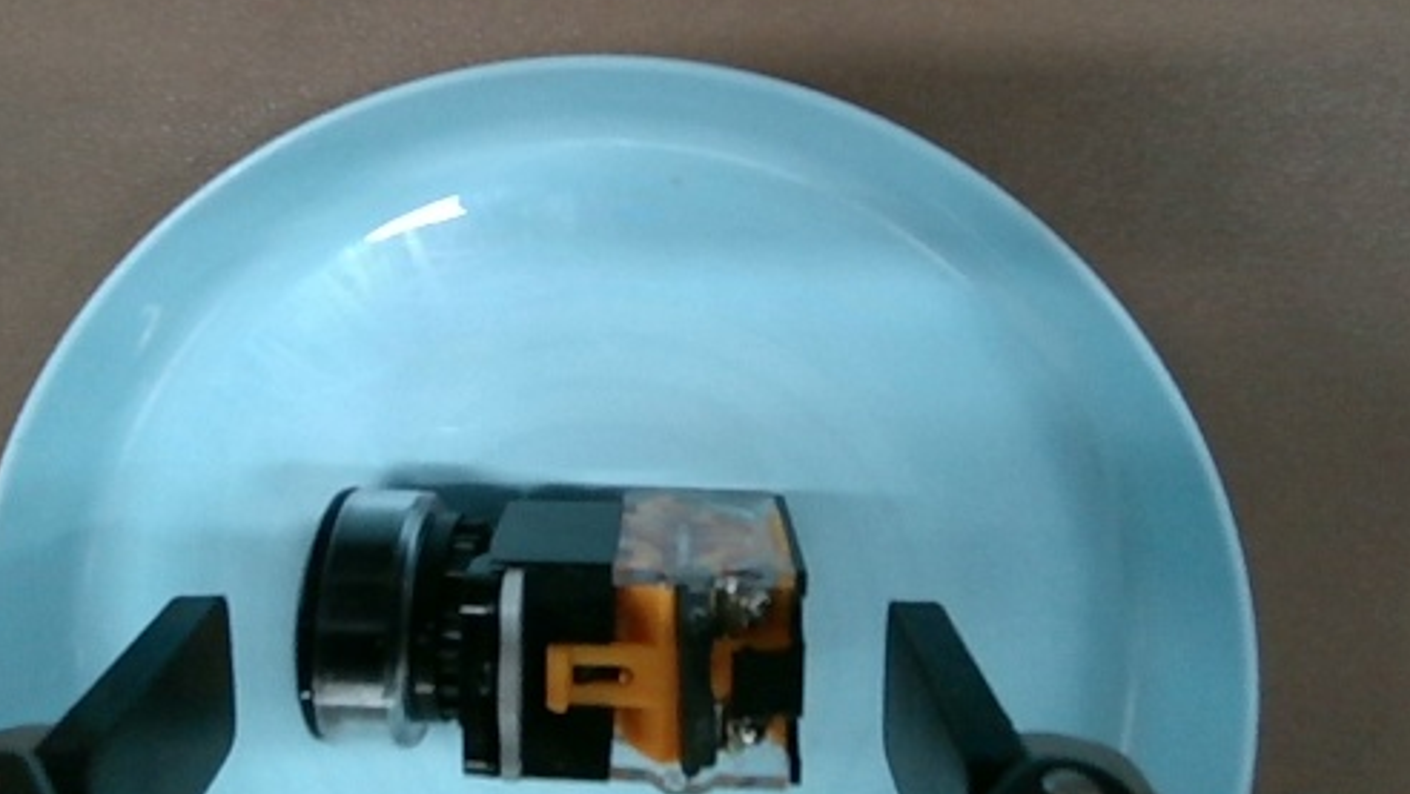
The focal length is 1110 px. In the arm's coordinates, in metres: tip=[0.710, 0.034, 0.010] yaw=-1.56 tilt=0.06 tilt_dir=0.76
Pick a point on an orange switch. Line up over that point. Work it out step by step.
Orange switch: pixel (563, 666)
Where the gripper would land: (558, 661)
Error right in the picture ≈ 0.003 m
Error up in the picture ≈ 0.010 m
Picture right, in the arm's axes = (cos(yaw), sin(yaw)) = (cos(-1.56), sin(-1.56)) = (0.011, -1.000)
Picture up, in the arm's axes = (-sin(yaw), cos(yaw)) = (1.000, 0.011)
Move = error right × picture right + error up × picture up = 0.003 × (0.011, -1.000) + 0.010 × (1.000, 0.011) = (0.010, -0.003) m
Goal = tip + move = (0.710, 0.034) + (0.010, -0.003) = (0.720, 0.031) m
Distance to move = √(0.010² + (-0.003)²) = 0.010 m
Already lined up (within 0.02 m)? 0.010 < 0.02, so yes
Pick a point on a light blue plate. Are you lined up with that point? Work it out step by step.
Light blue plate: pixel (563, 262)
Where the gripper would land: (558, 661)
Error right in the picture ≈ 0.002 m
Error up in the picture ≈ 0.059 m
Picture right, in the arm's axes = (cos(yaw), sin(yaw)) = (cos(-1.56), sin(-1.56)) = (0.011, -1.000)
Picture up, in the arm's axes = (-sin(yaw), cos(yaw)) = (1.000, 0.011)
Move = error right × picture right + error up × picture up = 0.002 × (0.011, -1.000) + 0.059 × (1.000, 0.011) = (0.059, -0.001) m
Goal = tip + move = (0.710, 0.034) + (0.059, -0.001) = (0.769, 0.033) m
Distance to move = √(0.059² + (-0.001)²) = 0.059 m
Lined up (within 0.02 m)? 0.059 ≥ 0.02, so no
